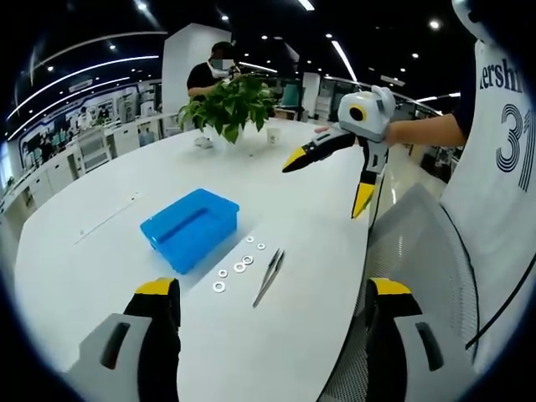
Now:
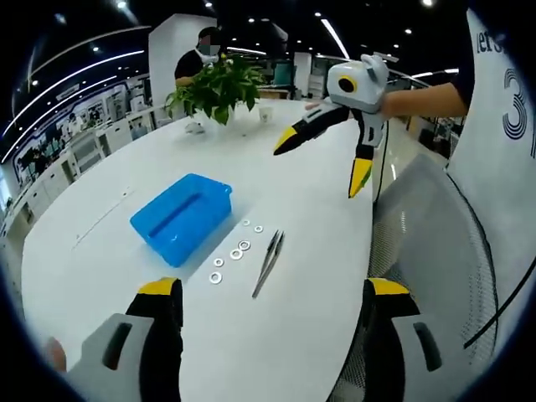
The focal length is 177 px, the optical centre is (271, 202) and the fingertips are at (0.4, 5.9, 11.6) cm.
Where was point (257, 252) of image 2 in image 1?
[259, 267]
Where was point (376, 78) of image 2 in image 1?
[384, 109]
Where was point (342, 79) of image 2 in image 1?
[353, 108]
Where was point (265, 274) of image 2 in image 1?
[265, 287]
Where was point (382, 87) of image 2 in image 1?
[388, 117]
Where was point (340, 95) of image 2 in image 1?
[349, 123]
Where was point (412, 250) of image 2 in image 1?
[404, 272]
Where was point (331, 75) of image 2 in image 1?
[343, 104]
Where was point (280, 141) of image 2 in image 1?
[288, 161]
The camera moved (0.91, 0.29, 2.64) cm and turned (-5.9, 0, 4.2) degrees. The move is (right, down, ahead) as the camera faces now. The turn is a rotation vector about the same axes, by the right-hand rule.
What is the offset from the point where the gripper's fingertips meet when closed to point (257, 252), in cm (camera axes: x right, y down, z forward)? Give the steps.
Match in image 1: (259, 267)
Lens distortion: small
Without the rotation = (259, 267) rotated by (5.9, 0, -4.2) degrees = (263, 248)
Shift in x = 263 - 257 = 6 px, too small to triangulate
Estimated depth ~ 26.7 cm
Right of the camera ~ -2.2 cm
Down from the camera ~ 7.8 cm
From the fingertips = (right, down, depth) - fingertips = (-2.2, 7.8, 26.7) - (0.4, 5.9, 11.6) = (-2.6, 1.9, 15.1) cm
Between the fingers? no
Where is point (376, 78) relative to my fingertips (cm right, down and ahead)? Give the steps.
Match in image 1: (384, 109)
Lens distortion: too large to triangulate
Estimated depth ~ 15.7 cm
Right of the camera ~ 13.7 cm
Down from the camera ~ -16.1 cm
From the fingertips = (right, down, depth) - fingertips = (13.7, -16.1, 15.7) - (0.4, 5.9, 11.6) = (13.3, -22.0, 4.1) cm
Between the fingers? no
